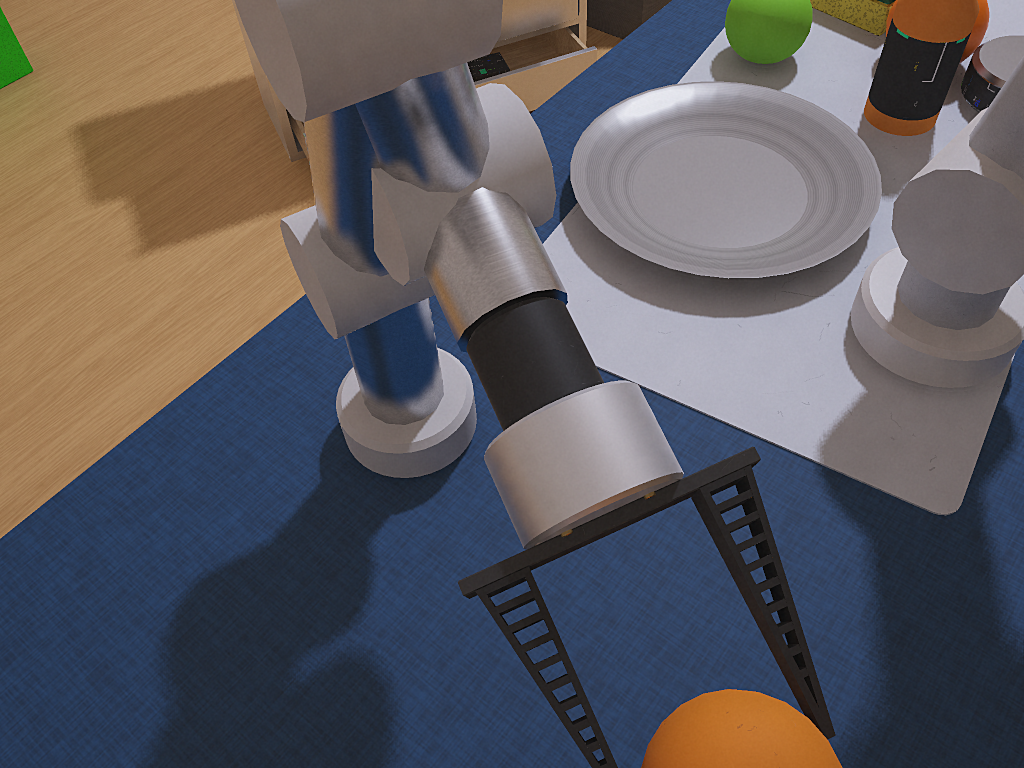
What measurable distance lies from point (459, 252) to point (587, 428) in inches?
3.50

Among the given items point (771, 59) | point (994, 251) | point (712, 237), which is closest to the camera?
point (994, 251)

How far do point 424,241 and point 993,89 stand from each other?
587mm

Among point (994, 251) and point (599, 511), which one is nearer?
point (599, 511)

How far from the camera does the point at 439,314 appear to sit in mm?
630

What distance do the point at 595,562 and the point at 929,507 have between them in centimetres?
19.8

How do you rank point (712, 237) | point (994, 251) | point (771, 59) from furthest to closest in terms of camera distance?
point (771, 59) > point (712, 237) > point (994, 251)

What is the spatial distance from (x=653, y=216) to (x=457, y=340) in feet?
1.188

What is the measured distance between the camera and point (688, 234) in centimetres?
66.1

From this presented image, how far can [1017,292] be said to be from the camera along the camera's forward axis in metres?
0.570

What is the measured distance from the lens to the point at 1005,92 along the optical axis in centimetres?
45.2

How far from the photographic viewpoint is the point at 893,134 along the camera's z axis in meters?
0.729

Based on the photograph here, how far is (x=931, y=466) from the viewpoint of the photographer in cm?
53.3

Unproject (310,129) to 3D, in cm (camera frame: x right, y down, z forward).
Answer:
(-7.7, -9.7, 33.7)

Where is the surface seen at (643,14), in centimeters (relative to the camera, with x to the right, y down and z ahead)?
(28.4, -79.7, 191.2)

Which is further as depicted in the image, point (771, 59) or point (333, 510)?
point (771, 59)

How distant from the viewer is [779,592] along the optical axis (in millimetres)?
324

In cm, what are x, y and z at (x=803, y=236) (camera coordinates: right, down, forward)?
(21.3, -10.8, 64.7)

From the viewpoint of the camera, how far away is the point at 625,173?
0.704 m

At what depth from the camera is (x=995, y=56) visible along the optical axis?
731 mm

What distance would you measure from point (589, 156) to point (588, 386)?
40.9 centimetres

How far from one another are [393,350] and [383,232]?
0.115 metres
